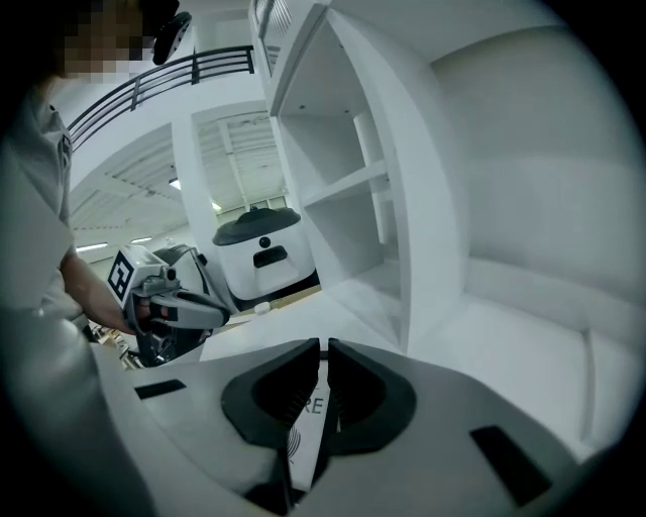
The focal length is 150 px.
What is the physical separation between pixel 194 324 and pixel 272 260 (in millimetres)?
602

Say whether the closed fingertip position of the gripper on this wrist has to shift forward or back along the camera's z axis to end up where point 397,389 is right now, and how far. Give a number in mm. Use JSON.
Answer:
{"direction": "back", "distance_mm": 60}

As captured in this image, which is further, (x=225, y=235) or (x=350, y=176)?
(x=225, y=235)

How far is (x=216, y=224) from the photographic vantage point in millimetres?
1222

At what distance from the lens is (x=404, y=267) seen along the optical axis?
0.15 m

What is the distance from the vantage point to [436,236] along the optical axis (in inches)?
6.40

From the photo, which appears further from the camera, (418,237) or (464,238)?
(464,238)

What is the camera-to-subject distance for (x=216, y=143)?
65.12 inches

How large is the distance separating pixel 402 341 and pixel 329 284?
26.4 cm

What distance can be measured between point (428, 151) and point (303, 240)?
718mm

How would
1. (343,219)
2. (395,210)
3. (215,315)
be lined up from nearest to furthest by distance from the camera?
1. (395,210)
2. (215,315)
3. (343,219)

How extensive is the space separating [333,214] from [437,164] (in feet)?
0.90

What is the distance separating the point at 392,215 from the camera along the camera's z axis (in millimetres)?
433

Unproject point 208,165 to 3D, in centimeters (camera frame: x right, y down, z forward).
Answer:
(-206.9, -175.1, 207.4)

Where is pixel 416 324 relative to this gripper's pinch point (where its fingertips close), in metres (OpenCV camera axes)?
(0.132, 0.031, 0.072)

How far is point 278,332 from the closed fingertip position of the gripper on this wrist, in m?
0.26

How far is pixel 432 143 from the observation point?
0.435ft

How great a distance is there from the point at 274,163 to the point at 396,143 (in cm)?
393.9

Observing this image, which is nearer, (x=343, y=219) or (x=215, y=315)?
(x=215, y=315)

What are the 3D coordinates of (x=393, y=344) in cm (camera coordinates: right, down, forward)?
(11.4, 13.6, 21.9)

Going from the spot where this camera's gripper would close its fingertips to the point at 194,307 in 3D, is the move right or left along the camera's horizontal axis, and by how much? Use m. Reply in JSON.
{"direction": "left", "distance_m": 0.158}

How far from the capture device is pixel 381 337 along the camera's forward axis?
24.3cm

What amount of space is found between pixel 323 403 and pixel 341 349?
141 millimetres

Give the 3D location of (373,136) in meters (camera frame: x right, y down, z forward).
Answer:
(0.143, -0.357, 0.348)

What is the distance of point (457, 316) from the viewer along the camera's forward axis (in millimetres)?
221

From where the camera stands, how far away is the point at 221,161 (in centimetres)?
215.7

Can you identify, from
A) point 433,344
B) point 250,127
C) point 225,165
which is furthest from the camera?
point 225,165
